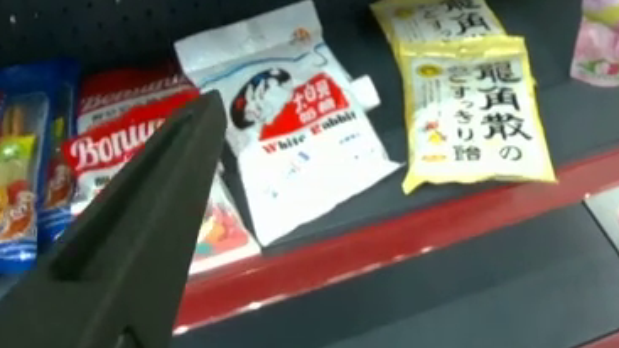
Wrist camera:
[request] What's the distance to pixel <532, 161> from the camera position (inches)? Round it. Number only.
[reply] 18
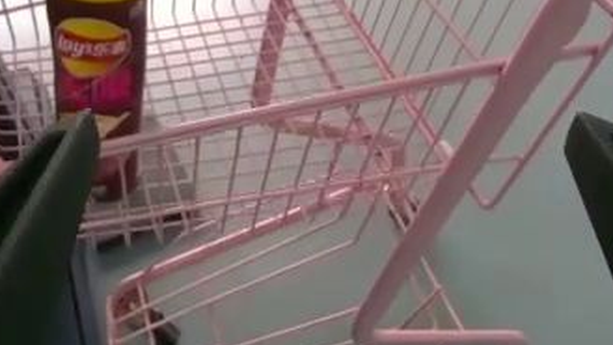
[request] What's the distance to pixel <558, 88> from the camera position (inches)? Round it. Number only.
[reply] 57
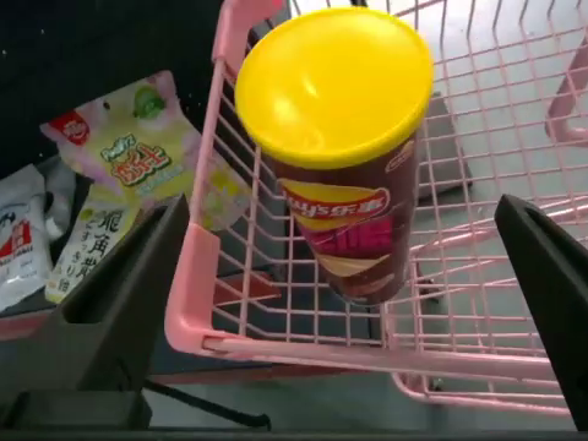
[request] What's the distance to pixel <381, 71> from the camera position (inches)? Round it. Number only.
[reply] 5
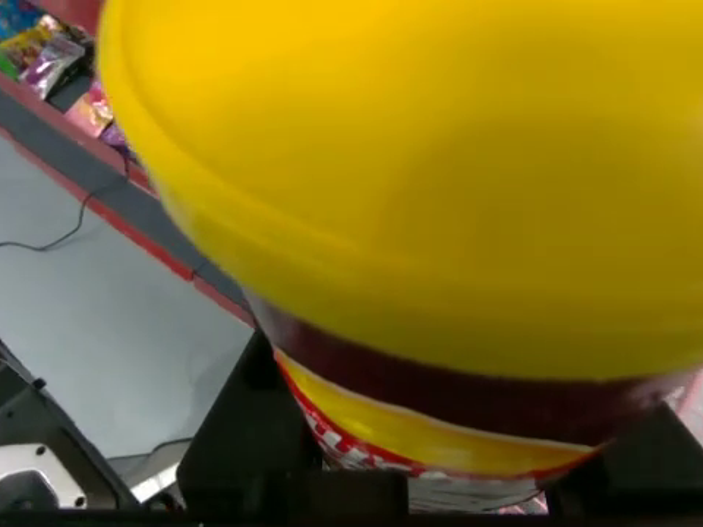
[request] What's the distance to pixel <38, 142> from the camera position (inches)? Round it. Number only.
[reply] 60
